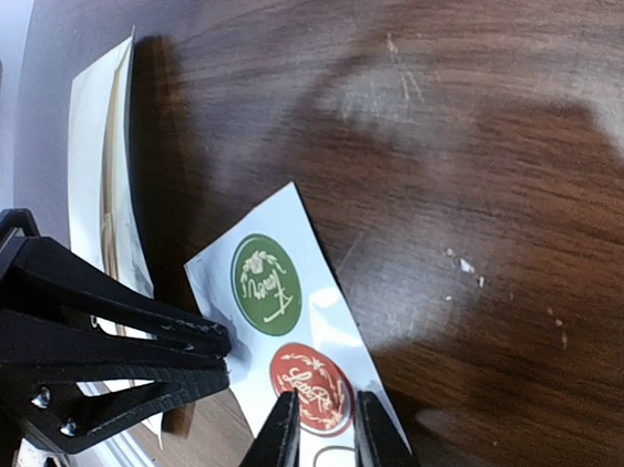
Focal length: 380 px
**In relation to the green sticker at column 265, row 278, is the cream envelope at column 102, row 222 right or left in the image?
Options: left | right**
left

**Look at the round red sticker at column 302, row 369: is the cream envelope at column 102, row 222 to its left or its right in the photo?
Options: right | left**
left

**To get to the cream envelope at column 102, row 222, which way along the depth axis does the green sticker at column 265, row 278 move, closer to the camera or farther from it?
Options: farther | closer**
farther

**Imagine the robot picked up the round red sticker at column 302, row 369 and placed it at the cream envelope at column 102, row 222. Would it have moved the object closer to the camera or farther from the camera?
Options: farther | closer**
farther

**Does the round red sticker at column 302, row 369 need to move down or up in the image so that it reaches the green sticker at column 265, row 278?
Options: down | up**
up

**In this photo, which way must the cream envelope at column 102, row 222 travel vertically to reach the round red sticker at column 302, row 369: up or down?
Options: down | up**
down

